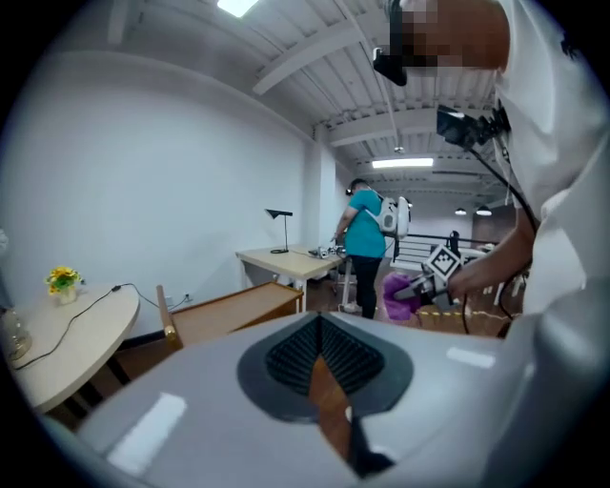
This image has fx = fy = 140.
Input: Find which of the spot at pixel (x=351, y=151) and the spot at pixel (x=234, y=128) lies farther from the camera.
Output: The spot at pixel (x=351, y=151).
Input: How far does the spot at pixel (x=281, y=197) sit from the spot at pixel (x=234, y=128)?
Output: 0.99 meters.
Input: Need depth of the spot at pixel (x=226, y=136) from the camera.
Output: 1.14 meters.
Input: What is the direct line distance between the spot at pixel (x=418, y=186) and the spot at pixel (x=315, y=229)?
Output: 4.43 meters.
